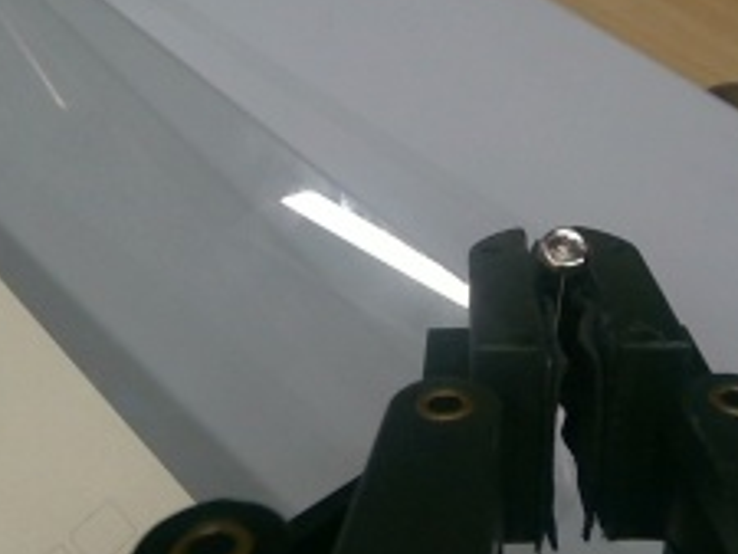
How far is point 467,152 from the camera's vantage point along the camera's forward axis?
205mm

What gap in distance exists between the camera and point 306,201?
0.199 m

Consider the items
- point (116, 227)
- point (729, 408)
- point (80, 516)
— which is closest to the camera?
point (729, 408)

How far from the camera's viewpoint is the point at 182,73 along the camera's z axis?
21.9cm

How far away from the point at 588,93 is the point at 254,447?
0.142 m

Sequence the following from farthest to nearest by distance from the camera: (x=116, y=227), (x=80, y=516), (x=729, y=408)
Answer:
1. (x=116, y=227)
2. (x=80, y=516)
3. (x=729, y=408)

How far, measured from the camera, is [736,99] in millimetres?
237

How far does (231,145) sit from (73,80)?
0.170ft

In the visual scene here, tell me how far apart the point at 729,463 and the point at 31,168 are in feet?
0.638

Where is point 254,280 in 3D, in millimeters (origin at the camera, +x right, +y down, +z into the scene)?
(-28, 1, 188)

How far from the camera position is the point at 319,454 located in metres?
0.168

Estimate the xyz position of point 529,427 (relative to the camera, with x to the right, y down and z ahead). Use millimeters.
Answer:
(18, 16, 76)

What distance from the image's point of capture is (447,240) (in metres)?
0.192

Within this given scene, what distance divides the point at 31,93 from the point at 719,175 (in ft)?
0.661

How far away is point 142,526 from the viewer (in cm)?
16.2

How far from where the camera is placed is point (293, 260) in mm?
190

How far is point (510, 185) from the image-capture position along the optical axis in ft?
0.654

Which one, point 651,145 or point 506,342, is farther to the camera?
point 651,145

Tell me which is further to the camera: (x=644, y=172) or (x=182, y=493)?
(x=644, y=172)

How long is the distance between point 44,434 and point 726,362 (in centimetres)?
16.3

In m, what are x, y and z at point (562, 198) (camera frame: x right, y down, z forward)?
(0.055, -0.022, 0.197)

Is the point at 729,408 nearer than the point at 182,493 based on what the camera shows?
Yes

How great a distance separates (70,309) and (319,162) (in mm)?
72
